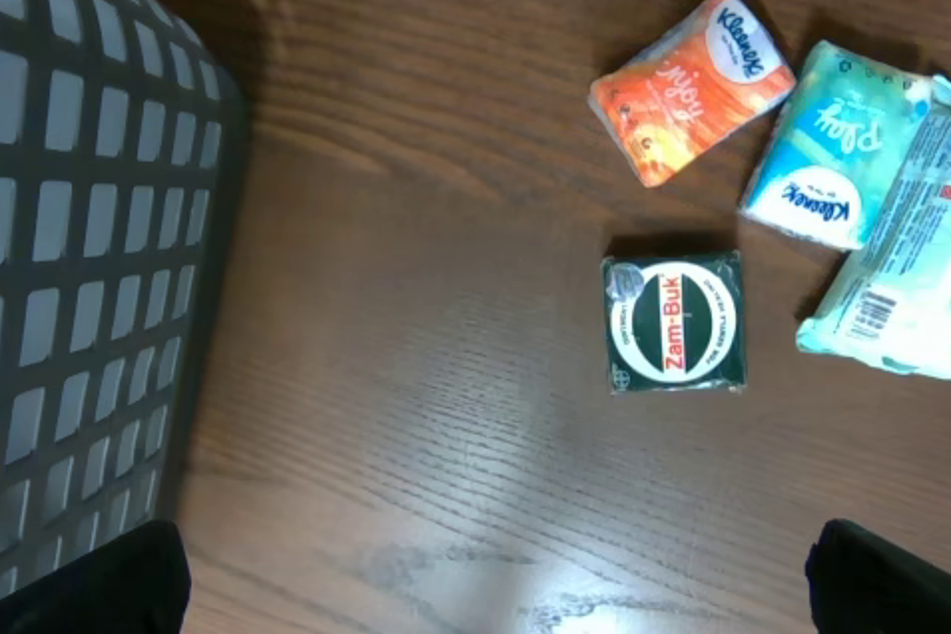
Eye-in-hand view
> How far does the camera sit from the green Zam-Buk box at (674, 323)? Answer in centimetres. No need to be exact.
about 29 cm
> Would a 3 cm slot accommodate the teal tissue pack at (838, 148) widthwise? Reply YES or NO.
NO
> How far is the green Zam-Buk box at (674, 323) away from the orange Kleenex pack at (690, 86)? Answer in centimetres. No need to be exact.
about 10 cm
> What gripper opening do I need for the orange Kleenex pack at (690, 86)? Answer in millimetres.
about 49 mm
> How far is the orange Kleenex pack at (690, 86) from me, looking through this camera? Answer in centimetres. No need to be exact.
about 27 cm
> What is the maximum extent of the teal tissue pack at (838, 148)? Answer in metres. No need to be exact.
about 0.08 m
